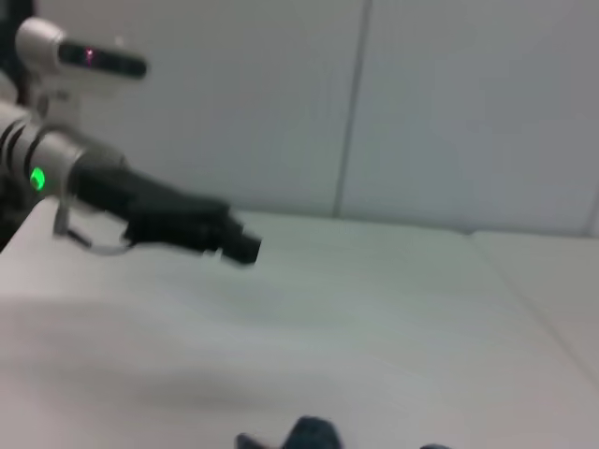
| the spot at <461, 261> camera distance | 0.720 m. |
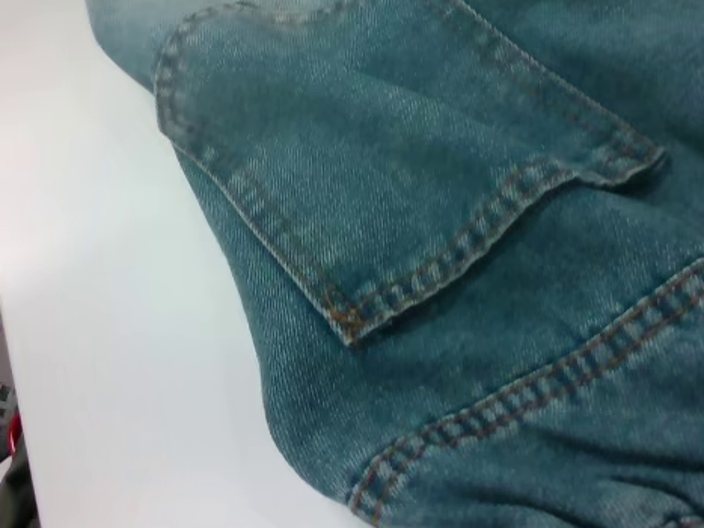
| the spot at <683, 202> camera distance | 0.244 m. |
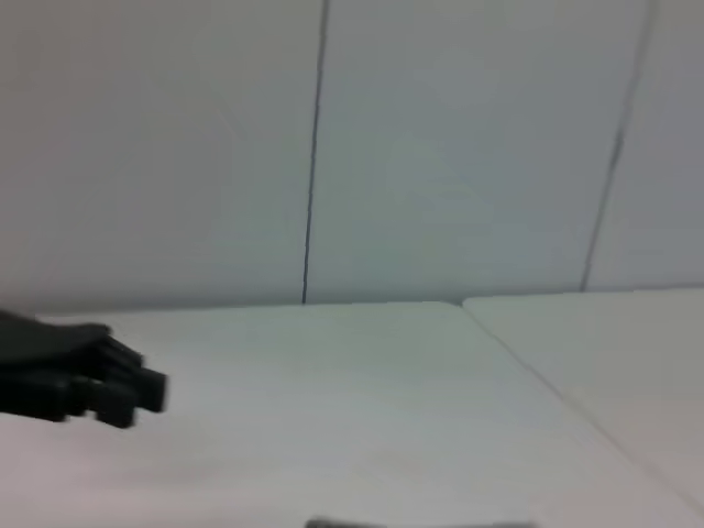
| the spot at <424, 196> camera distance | 0.754 m. |
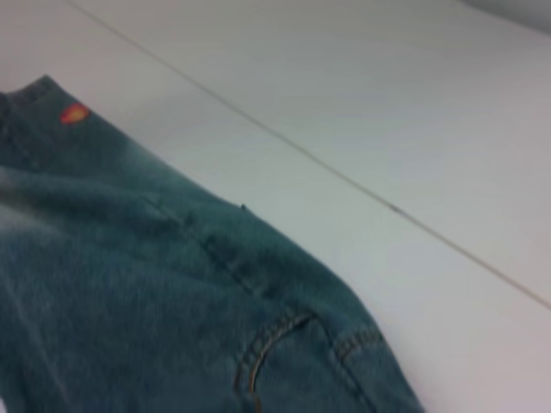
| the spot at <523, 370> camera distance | 0.323 m. |
